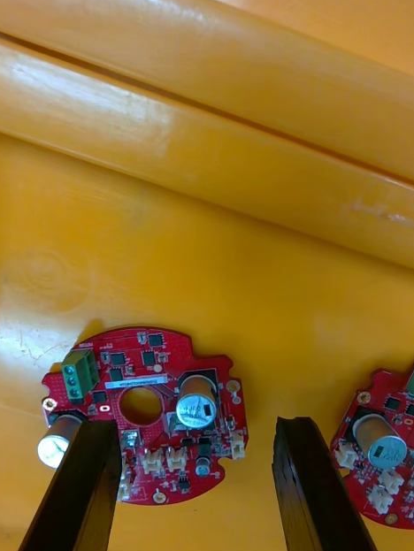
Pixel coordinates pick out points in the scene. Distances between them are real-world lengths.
Estimate the distance that separates the spot at <152, 207> and the spot at <160, 157>.
Answer:
6.8 cm.
camera distance: the spot at <270, 205> less than the spot at <208, 454>?
Answer:
Yes.
how much further is the spot at <255, 479> than the spot at <152, 207> from the cam
Answer:
5.3 cm.
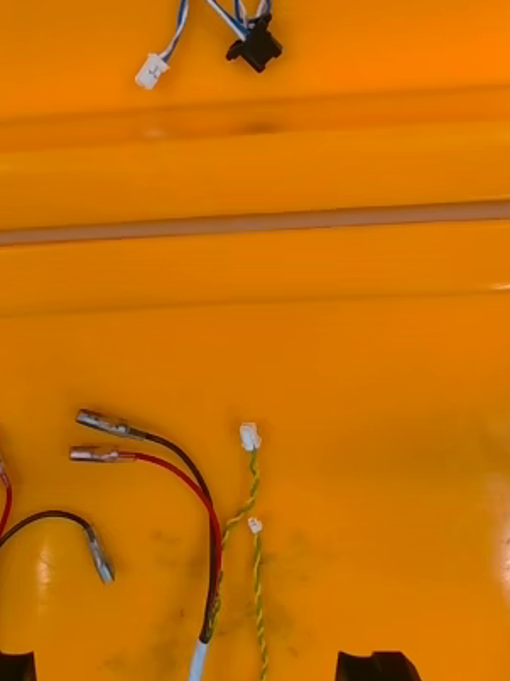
Estimate the distance that separates the spot at <370, 438> and the spot at <502, 234>.
Answer:
10.3 cm.
camera distance: the spot at <453, 583> less than the spot at <296, 38>?
Answer:
No.
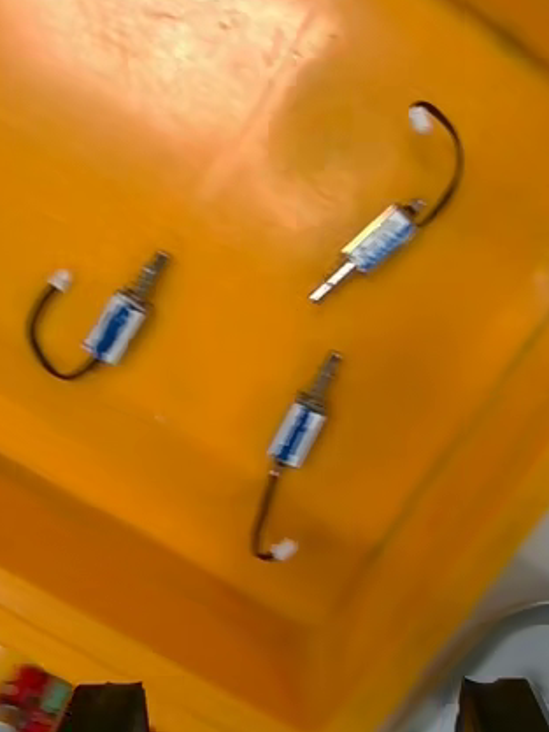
Estimate the distance that separates the spot at <270, 107> and the spot at <263, 409>.
Answer:
12.8 cm.
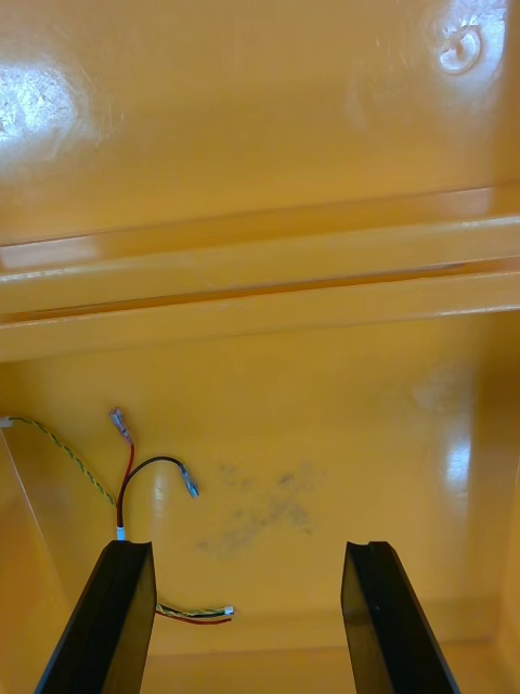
Estimate the distance that separates the spot at <46, 522> and the spot at <490, 593>.
Answer:
30.0 cm.
